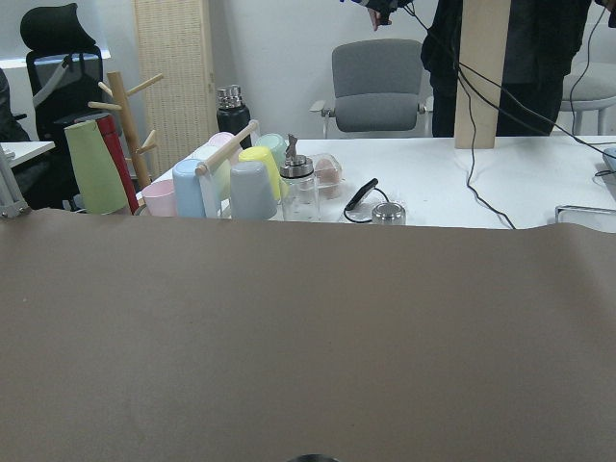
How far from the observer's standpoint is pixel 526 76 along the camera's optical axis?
1.257 metres

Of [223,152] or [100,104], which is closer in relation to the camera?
[223,152]

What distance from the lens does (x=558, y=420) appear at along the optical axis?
0.330 meters

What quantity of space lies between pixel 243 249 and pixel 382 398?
29.1 cm

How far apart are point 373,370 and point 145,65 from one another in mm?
2320

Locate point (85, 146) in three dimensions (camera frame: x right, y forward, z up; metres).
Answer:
(-0.362, 0.726, 0.141)

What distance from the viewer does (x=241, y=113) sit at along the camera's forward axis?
0.919 meters

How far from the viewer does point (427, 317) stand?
0.441 metres

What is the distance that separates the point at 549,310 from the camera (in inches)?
17.03

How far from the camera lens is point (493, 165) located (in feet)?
3.351

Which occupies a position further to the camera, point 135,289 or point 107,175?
point 107,175

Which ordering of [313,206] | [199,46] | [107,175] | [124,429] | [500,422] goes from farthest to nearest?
[199,46], [107,175], [313,206], [124,429], [500,422]

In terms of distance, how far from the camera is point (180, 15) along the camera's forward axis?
2176mm

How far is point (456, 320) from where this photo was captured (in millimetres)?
432

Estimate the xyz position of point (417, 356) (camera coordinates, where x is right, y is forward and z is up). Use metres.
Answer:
(0.097, 0.398, -0.109)

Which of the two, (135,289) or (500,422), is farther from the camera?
(135,289)

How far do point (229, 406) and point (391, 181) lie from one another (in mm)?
721

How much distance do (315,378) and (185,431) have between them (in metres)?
0.113

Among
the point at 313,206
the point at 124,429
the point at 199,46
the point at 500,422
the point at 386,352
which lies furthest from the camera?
the point at 199,46

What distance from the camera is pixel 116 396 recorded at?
0.390m

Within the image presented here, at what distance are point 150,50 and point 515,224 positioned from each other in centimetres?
209.0

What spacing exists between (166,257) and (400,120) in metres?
1.855

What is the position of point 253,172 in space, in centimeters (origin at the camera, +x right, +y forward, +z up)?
(-8.3, 67.8, 9.2)
